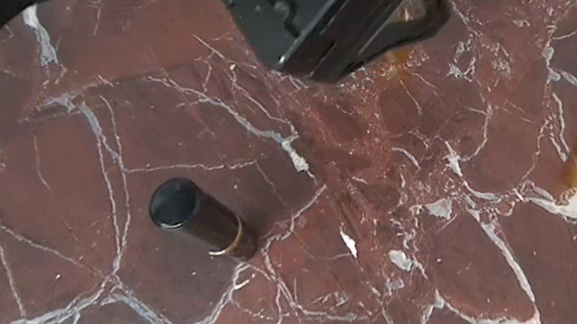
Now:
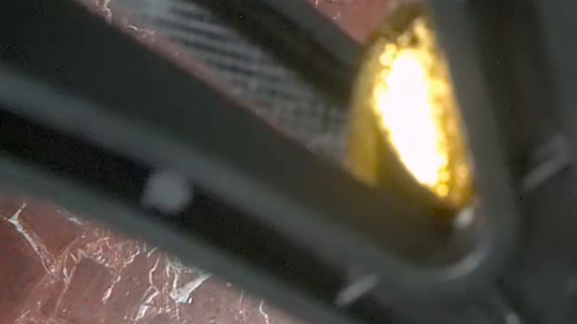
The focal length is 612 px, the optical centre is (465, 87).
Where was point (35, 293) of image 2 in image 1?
out of view
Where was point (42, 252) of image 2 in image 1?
out of view
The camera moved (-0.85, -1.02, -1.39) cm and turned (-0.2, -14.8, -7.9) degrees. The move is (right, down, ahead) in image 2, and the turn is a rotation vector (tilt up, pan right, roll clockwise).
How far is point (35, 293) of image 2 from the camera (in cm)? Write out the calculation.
Same point in image 1: out of view, so can't triangulate
Depth ≈ 36.6 cm
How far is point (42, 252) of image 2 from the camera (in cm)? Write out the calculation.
Same point in image 1: out of view, so can't triangulate
Depth ≈ 37.6 cm
